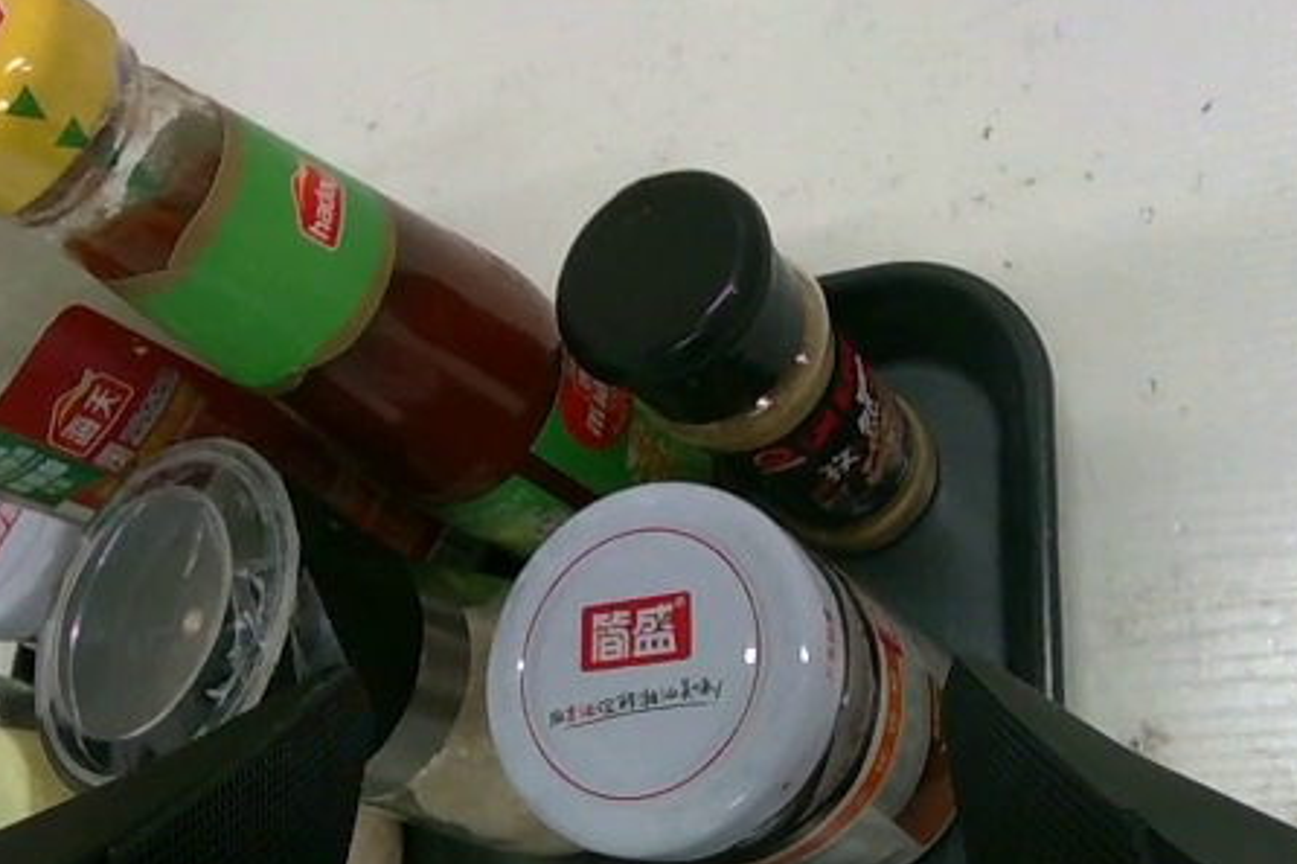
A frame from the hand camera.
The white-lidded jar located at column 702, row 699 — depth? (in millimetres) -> 176 mm
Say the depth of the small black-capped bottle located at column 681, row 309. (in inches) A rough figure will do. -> 7 in
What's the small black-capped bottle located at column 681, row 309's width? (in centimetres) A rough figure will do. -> 4 cm
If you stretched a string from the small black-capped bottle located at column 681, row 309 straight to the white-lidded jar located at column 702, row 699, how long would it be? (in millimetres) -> 64 mm
